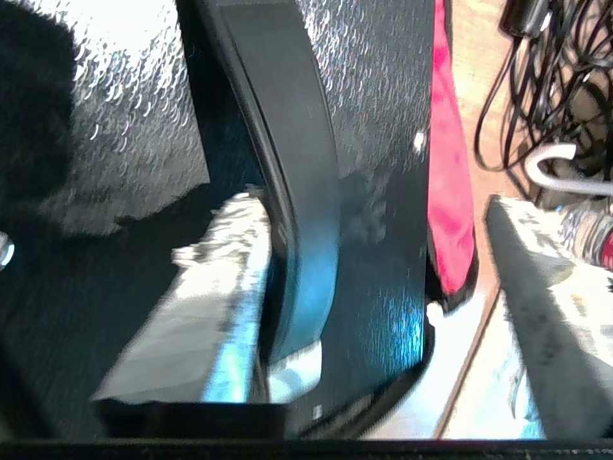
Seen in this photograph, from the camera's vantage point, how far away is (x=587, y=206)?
1.889ft

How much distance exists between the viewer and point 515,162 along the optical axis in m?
0.491

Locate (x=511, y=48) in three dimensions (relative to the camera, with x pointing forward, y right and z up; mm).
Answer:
(419, 217, 193)

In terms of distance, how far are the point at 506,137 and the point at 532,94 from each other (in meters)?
0.060

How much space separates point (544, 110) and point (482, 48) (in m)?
0.152

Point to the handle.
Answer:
[293,192]

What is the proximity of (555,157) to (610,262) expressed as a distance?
17.2 centimetres

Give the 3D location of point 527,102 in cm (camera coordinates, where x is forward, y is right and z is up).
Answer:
(46.3, 25.9, 15.1)

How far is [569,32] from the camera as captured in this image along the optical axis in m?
0.464

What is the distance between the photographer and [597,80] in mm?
528

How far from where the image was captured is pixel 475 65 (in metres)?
0.401

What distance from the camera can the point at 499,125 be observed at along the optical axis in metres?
0.450

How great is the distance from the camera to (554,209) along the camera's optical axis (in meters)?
0.560

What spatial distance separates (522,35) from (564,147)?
17.1 cm

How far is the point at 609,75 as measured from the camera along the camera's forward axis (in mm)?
537
